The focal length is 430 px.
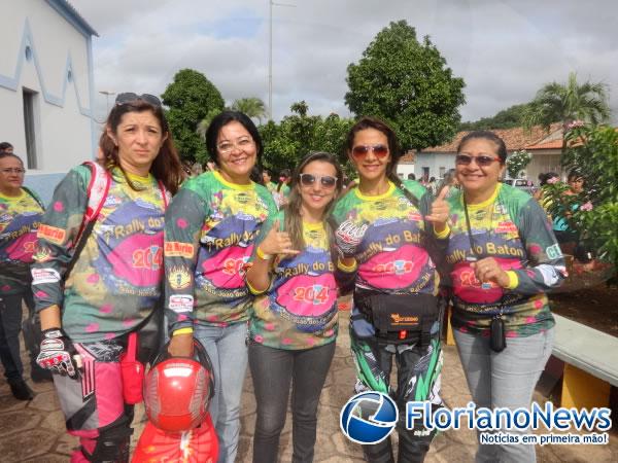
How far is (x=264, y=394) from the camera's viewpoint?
228 cm

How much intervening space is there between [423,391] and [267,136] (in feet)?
40.6

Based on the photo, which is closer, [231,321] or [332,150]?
[231,321]

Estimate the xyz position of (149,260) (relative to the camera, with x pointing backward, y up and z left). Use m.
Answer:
(-2.02, -0.14, 0.74)

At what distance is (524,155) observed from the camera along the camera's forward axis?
31.5m

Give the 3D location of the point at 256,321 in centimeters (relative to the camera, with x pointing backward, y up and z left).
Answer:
(-229, -47, 27)

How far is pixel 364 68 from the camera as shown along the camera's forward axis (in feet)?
62.3

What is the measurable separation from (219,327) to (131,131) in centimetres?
104

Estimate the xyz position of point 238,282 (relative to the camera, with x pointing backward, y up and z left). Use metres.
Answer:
(-2.19, -0.26, 0.36)

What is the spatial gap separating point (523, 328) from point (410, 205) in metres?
0.87

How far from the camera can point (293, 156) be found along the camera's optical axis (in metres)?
13.2

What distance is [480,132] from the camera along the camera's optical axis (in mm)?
2379

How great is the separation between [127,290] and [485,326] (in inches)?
71.3

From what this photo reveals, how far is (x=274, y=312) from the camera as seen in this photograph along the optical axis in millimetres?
2246

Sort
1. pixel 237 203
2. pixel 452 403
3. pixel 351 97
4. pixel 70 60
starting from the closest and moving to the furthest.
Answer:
pixel 237 203 → pixel 452 403 → pixel 70 60 → pixel 351 97

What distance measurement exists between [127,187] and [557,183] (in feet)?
17.7

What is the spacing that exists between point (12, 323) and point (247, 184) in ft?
9.86

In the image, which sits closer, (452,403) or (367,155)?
(367,155)

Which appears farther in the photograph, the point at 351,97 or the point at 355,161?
the point at 351,97

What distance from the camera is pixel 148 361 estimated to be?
217 centimetres

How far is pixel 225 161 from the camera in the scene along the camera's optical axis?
7.35 feet

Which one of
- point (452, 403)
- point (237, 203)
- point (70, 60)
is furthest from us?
point (70, 60)

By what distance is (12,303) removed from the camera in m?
3.83
